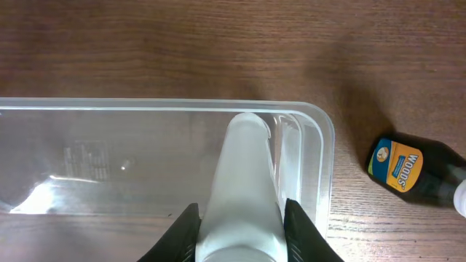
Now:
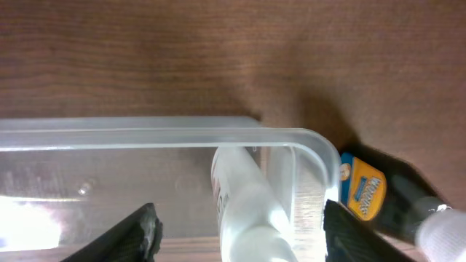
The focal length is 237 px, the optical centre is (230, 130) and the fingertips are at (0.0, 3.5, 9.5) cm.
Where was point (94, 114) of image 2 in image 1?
[169, 94]
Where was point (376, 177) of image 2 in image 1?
[413, 154]
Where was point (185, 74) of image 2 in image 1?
[248, 64]
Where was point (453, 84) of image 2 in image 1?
out of view
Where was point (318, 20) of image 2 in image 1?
[363, 23]
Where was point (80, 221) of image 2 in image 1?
[119, 194]
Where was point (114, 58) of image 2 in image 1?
[191, 48]
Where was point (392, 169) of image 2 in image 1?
[428, 147]
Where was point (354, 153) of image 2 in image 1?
[392, 138]
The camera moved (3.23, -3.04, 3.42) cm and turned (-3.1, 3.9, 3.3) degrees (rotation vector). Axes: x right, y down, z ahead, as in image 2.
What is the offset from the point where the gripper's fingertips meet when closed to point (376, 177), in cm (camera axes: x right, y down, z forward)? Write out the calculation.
Same point in image 1: (413, 154)
Lens distortion: small
Without the rotation = (413, 154) rotated by (3.1, -3.9, -3.3) degrees = (389, 131)
Shift in y = 131 - 177 = -46 px
Pixels from centre = 131 - 130 = 1 px
Depth = (focal length × move down - pixels from centre × move ahead) / shift = (237 × (-3.04) - 1 × 3.42) / (-46) = (-720.48 - 3.42) / (-46) = -723.9 / (-46) = 15.7 cm
Right of the camera = (x - centre x) × depth / focal length = (376 - 230) × 15.7 / 237 = 9.7 cm
Down from the camera = (y - centre y) × depth / focal length = (177 - 130) × 15.7 / 237 = 3.1 cm
Offset = (right, down, depth) - fingertips = (9.7, 3.1, 15.7) - (0.0, 3.5, 9.5) = (9.7, -0.4, 6.2) cm
If I closed now, would that point be between the fingertips? no
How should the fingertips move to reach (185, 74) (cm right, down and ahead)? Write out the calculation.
Same point in image 1: (248, 64)
Lens distortion: small
Without the rotation = (248, 64) rotated by (3.1, -3.9, -3.3) degrees = (228, 50)
Shift in x = 228 - 185 = 43 px
Pixels from centre = 228 - 230 = -2 px
Depth = (focal length × move right - pixels from centre × move ahead) / shift = (237 × 3.23 - (-2) × 3.42) / 43 = (765.51 - (-6.84)) / 43 = 772.35 / 43 = 18.0 cm
Right of the camera = (x - centre x) × depth / focal length = (185 - 230) × 18.0 / 237 = -3.4 cm
Down from the camera = (y - centre y) × depth / focal length = (74 - 130) × 18.0 / 237 = -4.3 cm
Offset = (right, down, depth) - fingertips = (-3.4, -4.3, 18.0) - (0.0, 3.5, 9.5) = (-3.4, -7.8, 8.5) cm
If I closed now, would that point be between the fingertips? no
